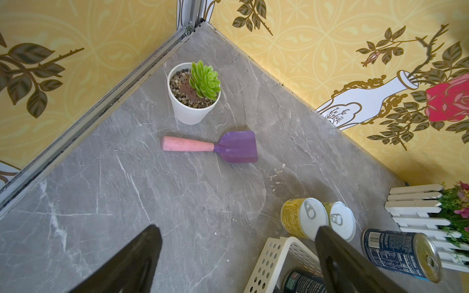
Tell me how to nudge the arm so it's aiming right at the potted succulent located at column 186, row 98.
Left 8.6 centimeters, up 2.3 centimeters.
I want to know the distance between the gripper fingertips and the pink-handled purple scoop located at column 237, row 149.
27.4 centimeters.
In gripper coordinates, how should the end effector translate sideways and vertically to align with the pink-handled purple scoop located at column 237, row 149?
Right 0.3 centimeters, down 9.1 centimeters.
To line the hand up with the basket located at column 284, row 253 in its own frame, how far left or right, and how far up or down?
Right 7.8 centimeters, down 18.1 centimeters.
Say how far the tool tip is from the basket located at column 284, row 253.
21.9 centimeters.
